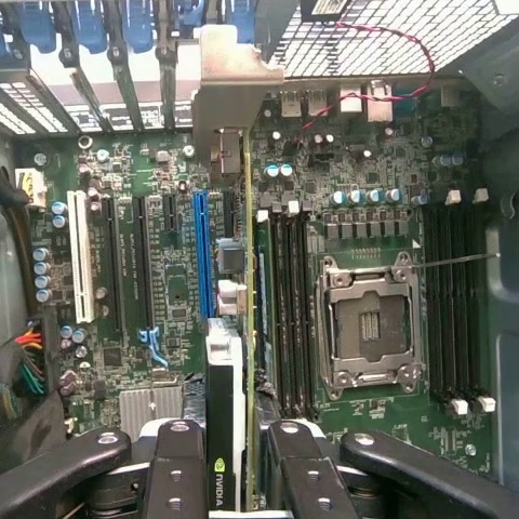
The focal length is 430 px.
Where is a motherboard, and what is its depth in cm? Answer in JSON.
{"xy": [372, 341], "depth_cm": 30.2}
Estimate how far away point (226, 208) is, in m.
0.292
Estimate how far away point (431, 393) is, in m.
0.307
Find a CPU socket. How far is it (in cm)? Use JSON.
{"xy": [367, 307], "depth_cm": 30.1}
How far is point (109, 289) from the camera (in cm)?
29.0
